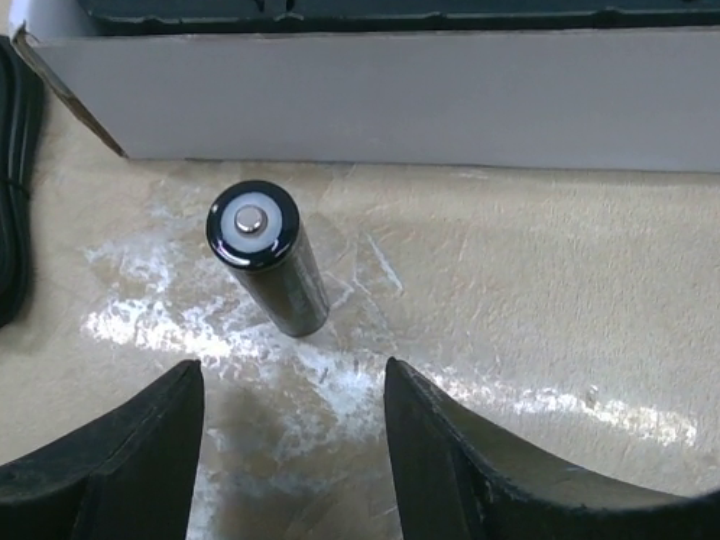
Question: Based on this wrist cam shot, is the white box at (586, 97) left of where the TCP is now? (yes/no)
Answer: no

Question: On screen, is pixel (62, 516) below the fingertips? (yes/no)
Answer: Yes.

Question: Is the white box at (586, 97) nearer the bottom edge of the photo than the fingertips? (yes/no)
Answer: No.

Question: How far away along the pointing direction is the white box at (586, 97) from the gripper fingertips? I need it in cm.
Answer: Roughly 4.3 centimetres.

